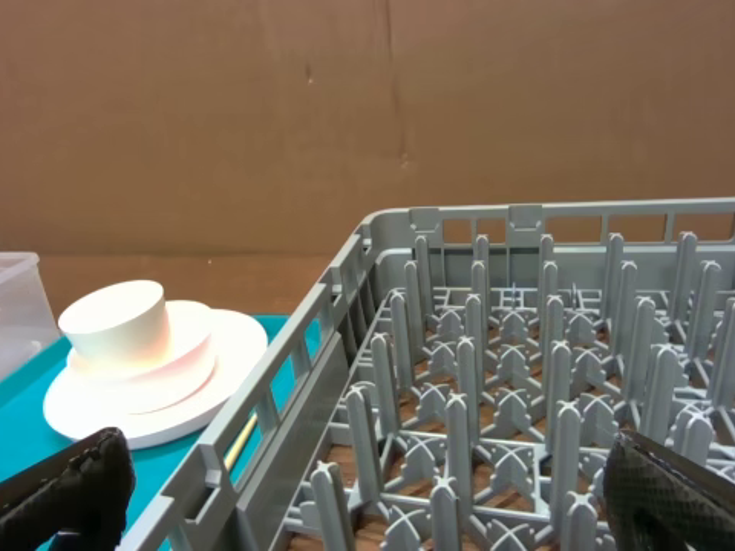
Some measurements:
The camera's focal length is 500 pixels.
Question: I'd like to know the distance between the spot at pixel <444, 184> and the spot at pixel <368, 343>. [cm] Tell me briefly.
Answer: Around 24.4cm, point to point.

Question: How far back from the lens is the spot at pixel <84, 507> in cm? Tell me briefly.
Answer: Approximately 8.1cm.

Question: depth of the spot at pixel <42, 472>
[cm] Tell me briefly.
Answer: It's 7.3cm away.

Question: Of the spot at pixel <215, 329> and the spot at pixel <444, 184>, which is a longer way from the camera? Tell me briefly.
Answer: It would be the spot at pixel <444, 184>.

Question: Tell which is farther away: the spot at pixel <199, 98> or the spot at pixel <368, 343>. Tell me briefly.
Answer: It would be the spot at pixel <199, 98>.

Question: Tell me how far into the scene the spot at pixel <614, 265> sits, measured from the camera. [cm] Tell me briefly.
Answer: About 41.7cm.

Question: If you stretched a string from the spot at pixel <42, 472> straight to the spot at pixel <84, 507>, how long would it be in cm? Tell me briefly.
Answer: Close to 1.2cm.

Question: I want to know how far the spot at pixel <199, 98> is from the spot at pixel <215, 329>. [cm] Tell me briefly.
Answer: 32.5cm or so.

